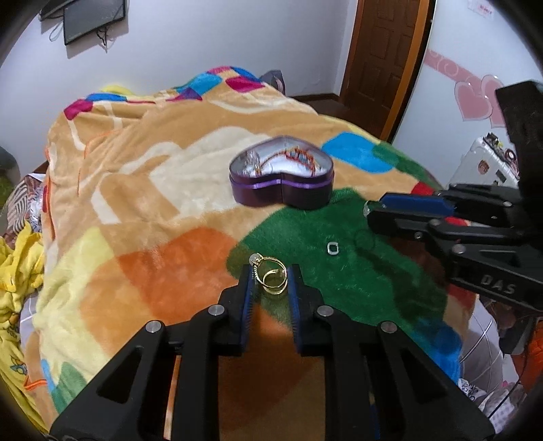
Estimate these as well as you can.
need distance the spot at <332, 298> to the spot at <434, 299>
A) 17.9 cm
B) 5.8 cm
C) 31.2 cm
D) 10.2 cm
D
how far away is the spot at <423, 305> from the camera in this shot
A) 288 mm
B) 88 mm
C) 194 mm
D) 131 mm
D
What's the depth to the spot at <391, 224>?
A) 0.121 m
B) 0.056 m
A
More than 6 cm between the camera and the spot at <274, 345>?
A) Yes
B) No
A
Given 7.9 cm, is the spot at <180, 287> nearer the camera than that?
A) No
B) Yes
A
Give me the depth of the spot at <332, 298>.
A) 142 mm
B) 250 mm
A
